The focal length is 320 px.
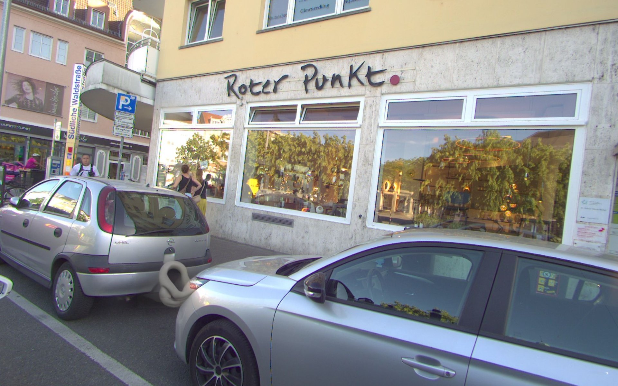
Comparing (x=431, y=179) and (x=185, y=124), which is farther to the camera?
(x=431, y=179)

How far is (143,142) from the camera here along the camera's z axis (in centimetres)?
2574

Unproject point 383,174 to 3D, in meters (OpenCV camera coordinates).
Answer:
(1.53, -0.54, 6.62)

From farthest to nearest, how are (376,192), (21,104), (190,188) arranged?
(21,104), (190,188), (376,192)

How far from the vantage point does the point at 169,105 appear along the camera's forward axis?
9.81 m

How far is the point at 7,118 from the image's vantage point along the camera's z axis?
20.8 metres

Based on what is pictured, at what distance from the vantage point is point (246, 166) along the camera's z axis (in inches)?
327

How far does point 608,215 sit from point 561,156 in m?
3.29

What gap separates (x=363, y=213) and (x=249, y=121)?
3882 mm

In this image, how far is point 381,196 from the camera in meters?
6.67

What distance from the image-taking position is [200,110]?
9.19 meters

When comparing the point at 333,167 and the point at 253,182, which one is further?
the point at 333,167

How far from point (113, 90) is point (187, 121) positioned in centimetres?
237

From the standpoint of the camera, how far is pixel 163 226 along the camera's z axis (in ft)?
11.9

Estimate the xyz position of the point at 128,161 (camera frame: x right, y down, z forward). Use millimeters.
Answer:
(-14695, -3093, 25605)

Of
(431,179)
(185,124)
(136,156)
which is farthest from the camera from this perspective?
(136,156)

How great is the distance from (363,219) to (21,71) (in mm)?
26352

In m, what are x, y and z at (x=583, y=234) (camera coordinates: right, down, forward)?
(4.07, 0.48, 4.74)

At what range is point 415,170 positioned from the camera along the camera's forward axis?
11291mm

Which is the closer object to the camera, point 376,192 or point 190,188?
point 376,192

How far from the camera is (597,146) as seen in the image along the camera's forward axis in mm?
4659

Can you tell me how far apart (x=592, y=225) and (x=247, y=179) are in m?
7.04

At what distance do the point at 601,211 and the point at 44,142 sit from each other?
2914 centimetres
